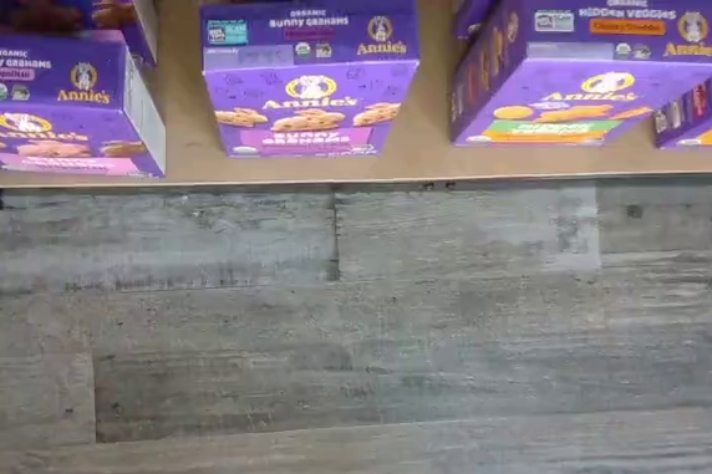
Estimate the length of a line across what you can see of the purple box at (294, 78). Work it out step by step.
Real size ≈ 13.6 cm
Edges: (207, 80), (412, 76)
Size in the image = sqrt((412 - 207)^2 + (80 - 76)^2) = 205 px
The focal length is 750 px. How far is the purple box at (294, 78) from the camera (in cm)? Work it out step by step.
Distance from the camera = focal length * real size / size in the image = 750 * 13.6 / 205 = 49.8 cm
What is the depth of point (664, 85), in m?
0.528
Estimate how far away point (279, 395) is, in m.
0.724
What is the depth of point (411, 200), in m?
0.750
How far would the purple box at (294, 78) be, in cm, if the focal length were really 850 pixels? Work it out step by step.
Distance from the camera = focal length * real size / size in the image = 850 * 13.6 / 205 = 56.4 cm
